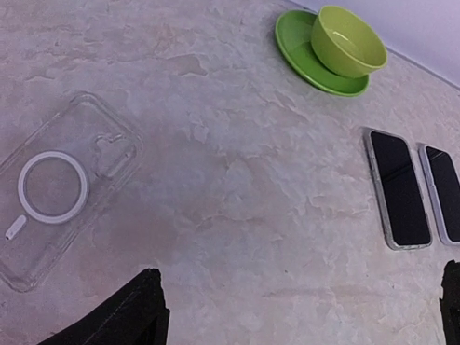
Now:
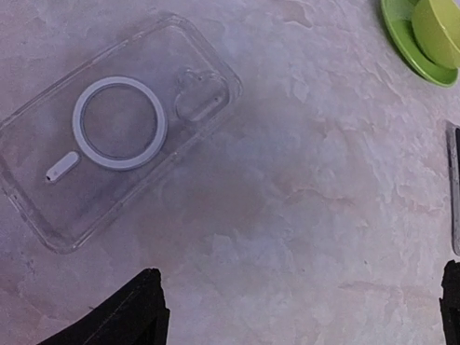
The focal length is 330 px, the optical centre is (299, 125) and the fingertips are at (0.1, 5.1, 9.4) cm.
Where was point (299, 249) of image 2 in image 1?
[216, 268]
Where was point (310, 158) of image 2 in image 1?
[215, 189]
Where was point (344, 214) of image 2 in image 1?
[256, 232]
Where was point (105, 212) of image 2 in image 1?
[52, 257]
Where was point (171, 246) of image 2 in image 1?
[106, 278]
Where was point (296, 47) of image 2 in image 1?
[193, 95]
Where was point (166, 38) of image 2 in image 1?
[80, 113]
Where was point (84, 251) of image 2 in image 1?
[40, 289]
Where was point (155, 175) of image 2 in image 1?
[85, 224]
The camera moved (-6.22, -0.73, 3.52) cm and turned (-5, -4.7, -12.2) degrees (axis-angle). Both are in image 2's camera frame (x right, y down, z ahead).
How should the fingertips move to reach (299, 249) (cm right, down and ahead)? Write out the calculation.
Match in image 1: (216, 268)
Lens distortion: too large to triangulate
Depth by eye ≈ 20.4 cm
Right of the camera ≈ 0.0 cm
Down from the camera ≈ 8.0 cm
Offset = (right, down, depth) - fingertips = (0.0, 8.0, 20.4) - (0.1, 5.1, 9.4) = (-0.1, 2.9, 11.0) cm
Between the fingers? no
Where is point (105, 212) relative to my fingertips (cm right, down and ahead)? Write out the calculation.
Match in image 1: (52, 257)
Lens distortion: too large to triangulate
Depth by eye ≈ 14.7 cm
Right of the camera ≈ -10.1 cm
Down from the camera ≈ 4.5 cm
Offset = (right, down, depth) - fingertips = (-10.1, 4.5, 14.7) - (0.1, 5.1, 9.4) = (-10.2, -0.6, 5.3) cm
Between the fingers? no
